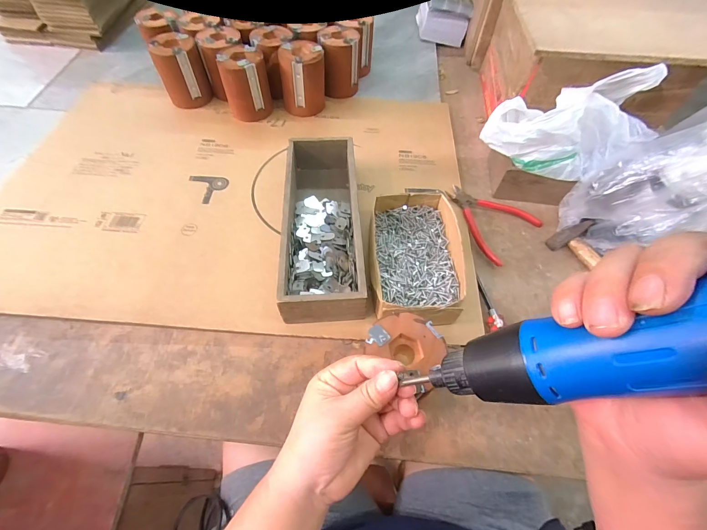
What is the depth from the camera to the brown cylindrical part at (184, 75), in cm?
61.9
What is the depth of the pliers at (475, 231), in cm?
51.6
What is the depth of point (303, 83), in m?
0.579
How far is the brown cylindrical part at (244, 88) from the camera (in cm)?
60.1
